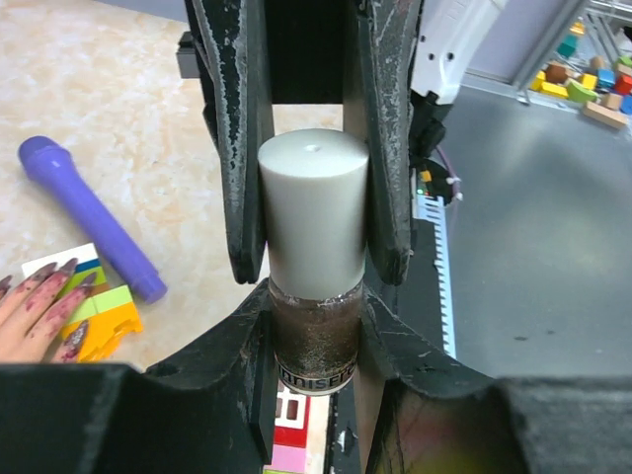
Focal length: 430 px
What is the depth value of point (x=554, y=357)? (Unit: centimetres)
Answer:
48.7 centimetres
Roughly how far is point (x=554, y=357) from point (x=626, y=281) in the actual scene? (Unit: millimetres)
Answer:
190 millimetres
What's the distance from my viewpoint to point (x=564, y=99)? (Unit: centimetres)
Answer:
80.3 centimetres
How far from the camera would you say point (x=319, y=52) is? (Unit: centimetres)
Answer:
13.7 centimetres
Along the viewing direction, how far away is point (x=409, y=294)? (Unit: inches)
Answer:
19.4 inches
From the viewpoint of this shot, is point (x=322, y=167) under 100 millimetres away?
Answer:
yes
